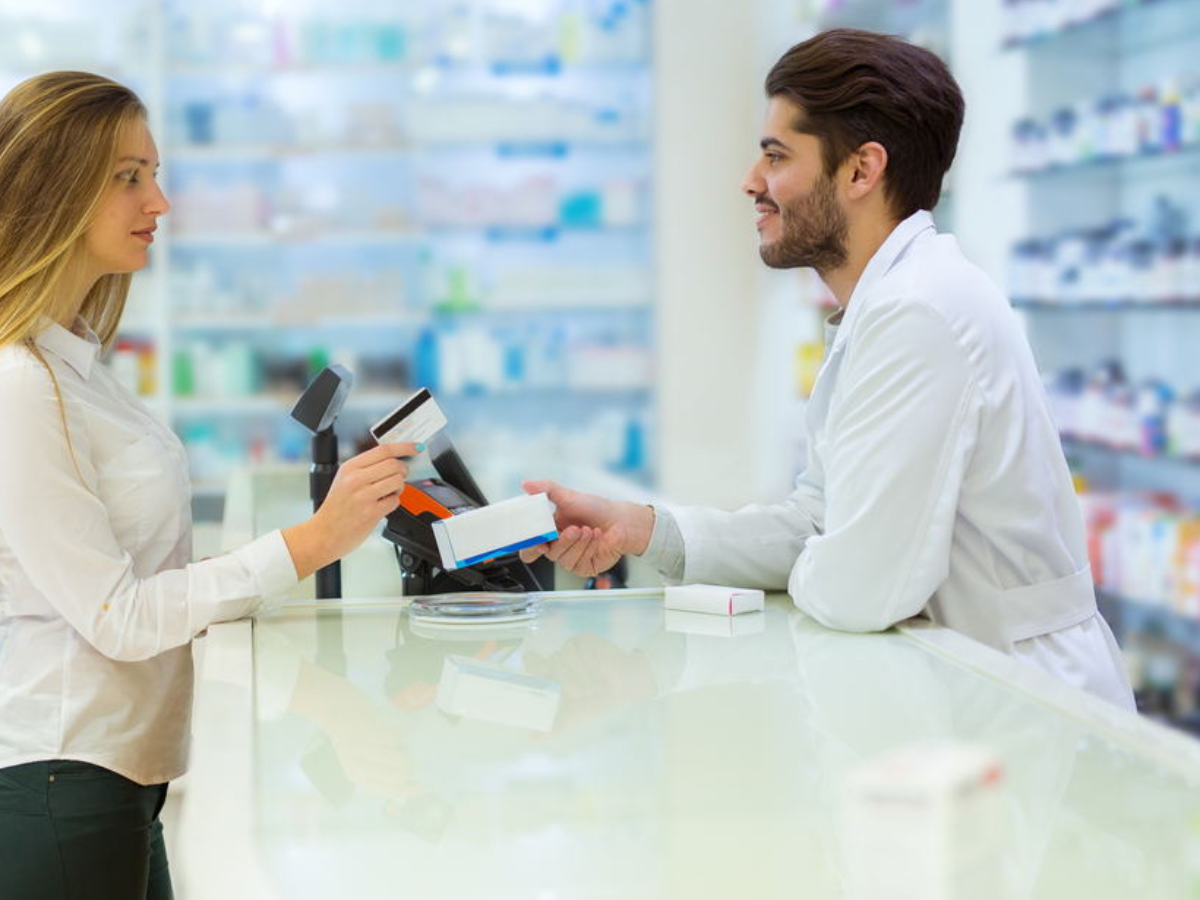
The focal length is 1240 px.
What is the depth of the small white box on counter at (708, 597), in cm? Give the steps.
Edges: (664, 595), (764, 604)
Physical span ~ 13.0 cm
Span in pixels = sqrt((764 - 664)**2 + (604 - 595)**2) = 100 px
Distance = focal length * physical span / span in pixels = 1240 * 13.0 / 100 = 161.2 cm
